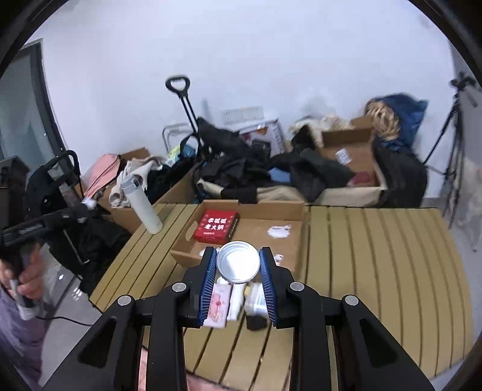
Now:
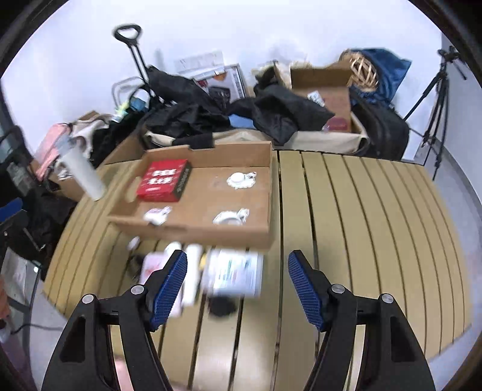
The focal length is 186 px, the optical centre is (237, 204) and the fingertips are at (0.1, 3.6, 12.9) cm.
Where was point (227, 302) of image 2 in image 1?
[261, 320]
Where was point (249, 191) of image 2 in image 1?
[284, 241]
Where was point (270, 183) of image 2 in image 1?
[301, 234]
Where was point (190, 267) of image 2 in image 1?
[236, 293]
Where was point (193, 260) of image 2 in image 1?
[239, 288]
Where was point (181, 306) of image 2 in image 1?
[226, 320]
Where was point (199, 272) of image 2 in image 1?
[243, 298]
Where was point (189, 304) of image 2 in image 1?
[232, 319]
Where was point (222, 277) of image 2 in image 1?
[260, 301]
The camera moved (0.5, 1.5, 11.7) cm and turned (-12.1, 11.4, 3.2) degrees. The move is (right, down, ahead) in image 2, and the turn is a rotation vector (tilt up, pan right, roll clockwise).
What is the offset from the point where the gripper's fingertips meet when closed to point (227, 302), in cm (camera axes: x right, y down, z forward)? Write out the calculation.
In image 1: (261, 320)
Lens distortion: too large to triangulate
Depth ≈ 24.6 cm
Right of the camera ≈ -1.6 cm
Down from the camera ≈ 14.4 cm
From the fingertips = (right, down, depth) − fingertips = (-1.6, 14.4, 24.6) − (0.1, 3.6, 12.9) = (-1.7, 10.8, 11.7) cm
Between the fingers? no
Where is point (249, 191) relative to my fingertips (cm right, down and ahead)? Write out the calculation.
In image 1: (284, 241)
Lens distortion: small
Corrected for the turn = (284, 241) rotated by (12.1, -11.4, -3.2) degrees = (246, 199)
Shift in y = 199 − 191 = 8 px, too small to triangulate
Depth ≈ 38.0 cm
Right of the camera = (x − centre x) × depth / focal length = (249 − 237) × 38.0 / 186 = 2.5 cm
Down from the camera = (y − centre y) × depth / focal length = (191 − 204) × 38.0 / 186 = -2.7 cm
From the fingertips = (right, down, depth) − fingertips = (2.5, -2.7, 38.0) − (0.1, 3.6, 12.9) = (2.4, -6.3, 25.1) cm
Between the fingers? no
